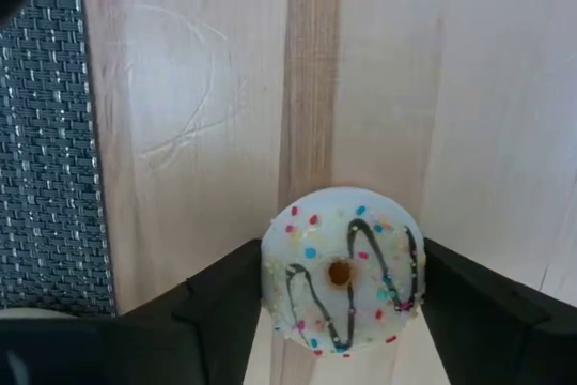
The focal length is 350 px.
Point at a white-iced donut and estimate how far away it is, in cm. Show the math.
Position in the image: (344, 260)
Edge pixels: (343, 187), (343, 353)
Size in pixels = 353 − 187 = 166 px
Actual size ≈ 4.6 cm
Distance = focal length × actual size / size in pixels = 350 × 4.6 / 166 = 9.7 cm
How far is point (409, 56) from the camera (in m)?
0.09
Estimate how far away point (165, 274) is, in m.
0.11
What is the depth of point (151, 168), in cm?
10.2
